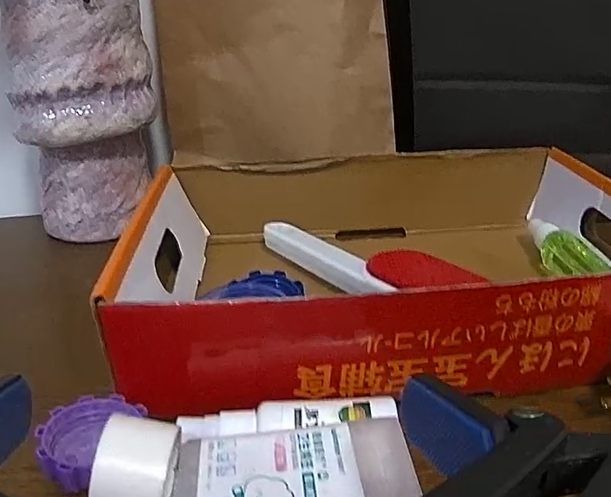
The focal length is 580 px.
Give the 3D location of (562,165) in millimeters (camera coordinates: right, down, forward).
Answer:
(217, -67, 452)

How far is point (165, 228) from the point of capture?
38.6 centimetres

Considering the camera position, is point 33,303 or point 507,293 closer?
point 507,293

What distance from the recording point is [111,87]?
1.464 feet

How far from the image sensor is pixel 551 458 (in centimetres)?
8.8

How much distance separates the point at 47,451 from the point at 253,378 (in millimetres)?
102

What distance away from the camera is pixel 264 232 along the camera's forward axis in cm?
45.7

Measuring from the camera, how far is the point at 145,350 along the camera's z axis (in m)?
0.258

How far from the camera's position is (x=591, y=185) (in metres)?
0.410

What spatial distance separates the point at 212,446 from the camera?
0.679 ft

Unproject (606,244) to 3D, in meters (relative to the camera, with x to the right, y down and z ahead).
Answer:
(0.221, -0.002, 0.385)

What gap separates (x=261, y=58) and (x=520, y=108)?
0.760ft

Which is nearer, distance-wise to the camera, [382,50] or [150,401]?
[150,401]

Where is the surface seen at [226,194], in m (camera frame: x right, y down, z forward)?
(-0.064, -0.044, 0.471)

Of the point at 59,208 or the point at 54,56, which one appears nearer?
the point at 54,56

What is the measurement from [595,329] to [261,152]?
0.334 m

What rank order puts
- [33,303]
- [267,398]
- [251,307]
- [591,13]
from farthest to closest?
[591,13] > [33,303] > [267,398] > [251,307]

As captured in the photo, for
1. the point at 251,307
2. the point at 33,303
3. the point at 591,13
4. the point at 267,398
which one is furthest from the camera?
the point at 591,13

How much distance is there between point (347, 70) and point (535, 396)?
31.9 cm

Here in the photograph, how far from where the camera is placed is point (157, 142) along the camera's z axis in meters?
0.566

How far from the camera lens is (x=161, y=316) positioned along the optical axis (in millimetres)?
250

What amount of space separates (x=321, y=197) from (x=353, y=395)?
23.1 centimetres

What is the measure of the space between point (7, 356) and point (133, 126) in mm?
225
